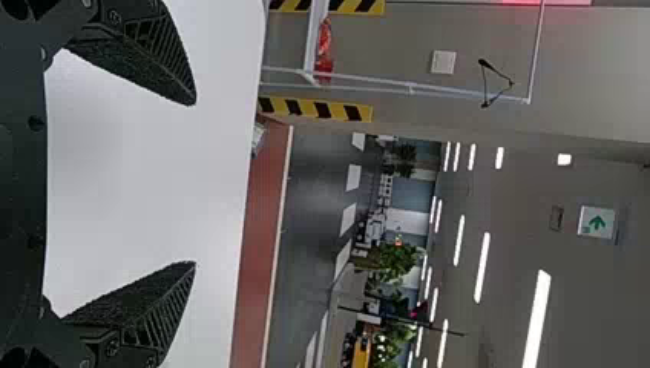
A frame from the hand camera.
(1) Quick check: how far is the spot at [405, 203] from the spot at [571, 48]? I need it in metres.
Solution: ~12.054 m
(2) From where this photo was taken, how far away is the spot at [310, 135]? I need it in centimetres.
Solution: 381.8 cm.
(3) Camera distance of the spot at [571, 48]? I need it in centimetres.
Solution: 170.4 cm, roughly.
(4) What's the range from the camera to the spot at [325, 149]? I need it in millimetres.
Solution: Approximately 4591 mm.
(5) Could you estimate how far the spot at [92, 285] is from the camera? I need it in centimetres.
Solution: Estimated at 24.5 cm.
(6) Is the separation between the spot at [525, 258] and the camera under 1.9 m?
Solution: No
